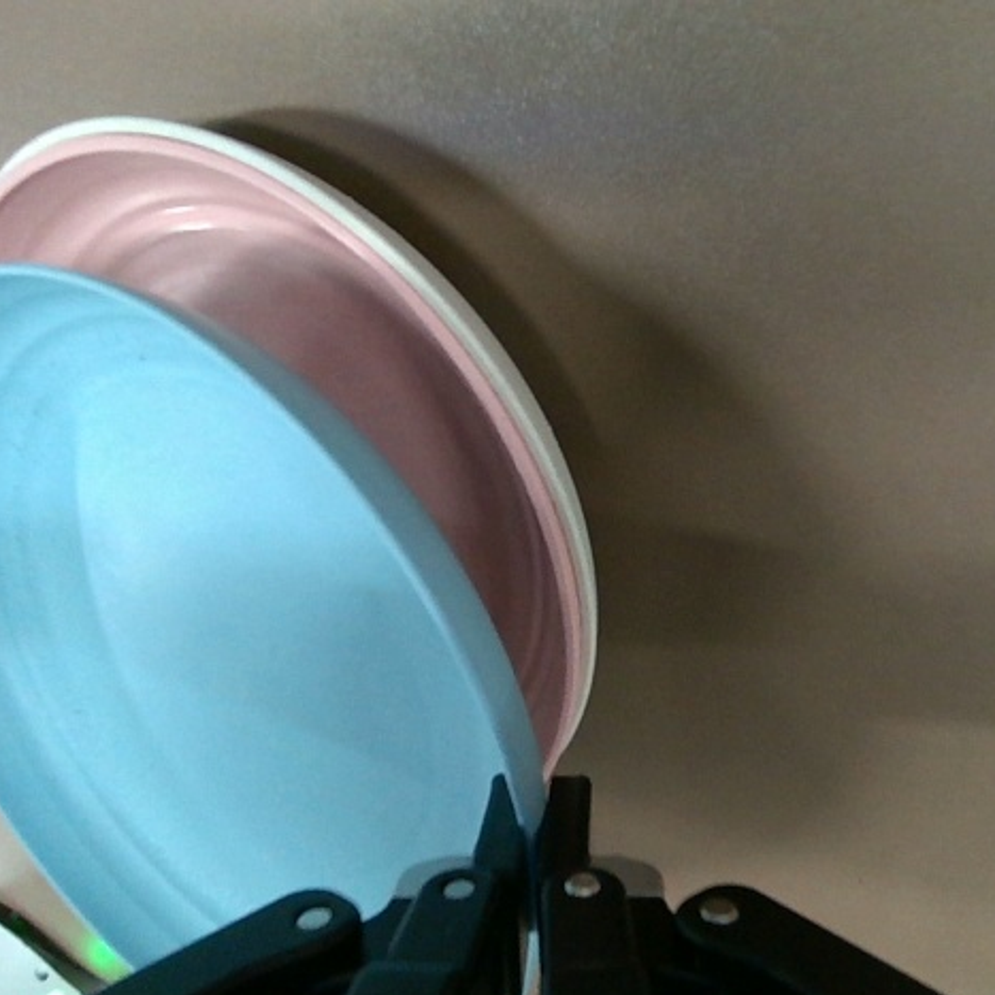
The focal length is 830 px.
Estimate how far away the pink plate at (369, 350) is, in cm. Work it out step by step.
Actual size ≈ 15.6 cm
Opposite edges: (38, 137), (595, 610)
Size in pixels = √((595 - 38)² + (610 - 137)²) = 731 px
Depth = focal length · actual size / size in pixels = 830 · 15.6 / 731 = 17.7 cm
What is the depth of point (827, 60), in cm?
13.2
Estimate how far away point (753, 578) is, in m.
0.19
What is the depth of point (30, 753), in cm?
21.6
